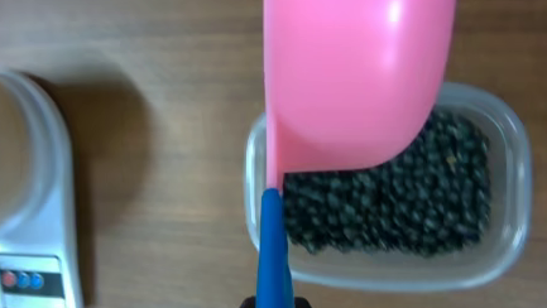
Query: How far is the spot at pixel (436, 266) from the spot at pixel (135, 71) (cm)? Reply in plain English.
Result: Measured point to point, the spot at pixel (436, 266) and the spot at pixel (135, 71) are 27.5 cm apart.
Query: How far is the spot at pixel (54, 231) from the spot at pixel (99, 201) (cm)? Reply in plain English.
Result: Measured point to point, the spot at pixel (54, 231) and the spot at pixel (99, 201) are 4.2 cm apart.
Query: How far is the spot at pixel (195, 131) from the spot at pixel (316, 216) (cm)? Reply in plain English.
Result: Measured point to point, the spot at pixel (195, 131) and the spot at pixel (316, 216) are 12.6 cm apart.
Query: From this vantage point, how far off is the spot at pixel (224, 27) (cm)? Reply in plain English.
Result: In camera coordinates, the spot at pixel (224, 27) has a depth of 32.9 cm.
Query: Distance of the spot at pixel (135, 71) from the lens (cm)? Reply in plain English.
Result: The camera sees the spot at pixel (135, 71) at a depth of 34.7 cm.
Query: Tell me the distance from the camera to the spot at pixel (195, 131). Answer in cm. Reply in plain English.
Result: Seen from the camera, the spot at pixel (195, 131) lies at a depth of 33.7 cm.
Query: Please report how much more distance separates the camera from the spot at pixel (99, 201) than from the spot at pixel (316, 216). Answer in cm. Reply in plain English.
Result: Subtracting the depth of the spot at pixel (316, 216) from that of the spot at pixel (99, 201) gives 8.0 cm.
